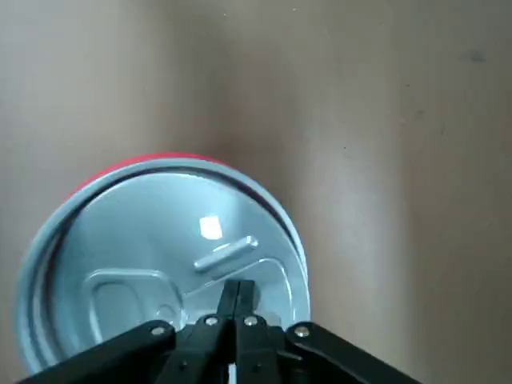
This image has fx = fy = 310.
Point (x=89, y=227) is 187 mm above the tabletop.
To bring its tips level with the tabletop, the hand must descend 234 mm.
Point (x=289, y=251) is 207 mm above the tabletop.
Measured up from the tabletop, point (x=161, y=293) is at 185 mm.
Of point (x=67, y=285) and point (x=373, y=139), point (x=373, y=139) is lower.
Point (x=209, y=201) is 199 mm above the tabletop.
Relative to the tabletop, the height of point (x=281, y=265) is 205 mm.
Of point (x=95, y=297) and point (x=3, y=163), point (x=3, y=163) is lower.
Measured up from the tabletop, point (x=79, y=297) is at 181 mm.
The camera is 385 mm above the tabletop.
